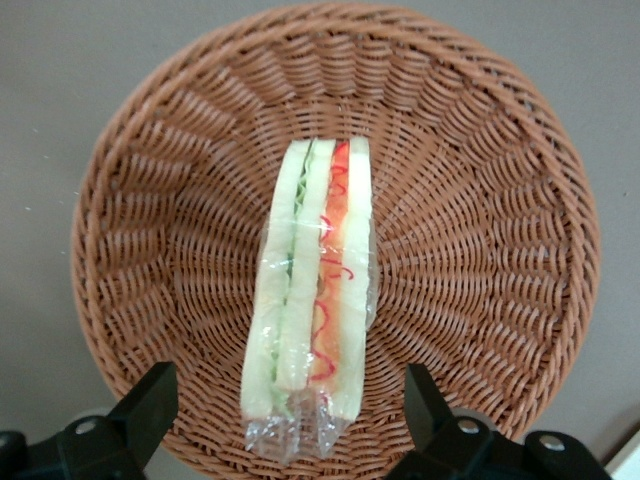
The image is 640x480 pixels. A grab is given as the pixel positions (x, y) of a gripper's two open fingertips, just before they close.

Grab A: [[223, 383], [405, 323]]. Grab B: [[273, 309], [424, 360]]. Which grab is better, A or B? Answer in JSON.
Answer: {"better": "A", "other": "finger_hits_object"}

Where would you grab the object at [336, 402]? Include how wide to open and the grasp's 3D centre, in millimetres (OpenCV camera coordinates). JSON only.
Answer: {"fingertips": [[229, 395], [396, 306]], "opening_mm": 88, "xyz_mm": [-6, 48, 174]}

